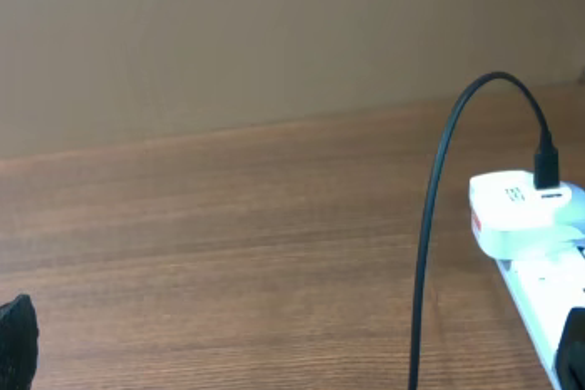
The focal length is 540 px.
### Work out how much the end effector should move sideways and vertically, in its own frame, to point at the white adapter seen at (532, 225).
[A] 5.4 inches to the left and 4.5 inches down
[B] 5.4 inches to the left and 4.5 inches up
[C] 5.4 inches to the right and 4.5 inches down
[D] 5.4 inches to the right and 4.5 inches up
[C]

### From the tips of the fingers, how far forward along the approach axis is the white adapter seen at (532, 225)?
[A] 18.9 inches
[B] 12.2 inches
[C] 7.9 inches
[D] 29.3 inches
[C]

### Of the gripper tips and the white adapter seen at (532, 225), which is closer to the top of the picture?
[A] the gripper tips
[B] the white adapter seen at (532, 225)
[B]

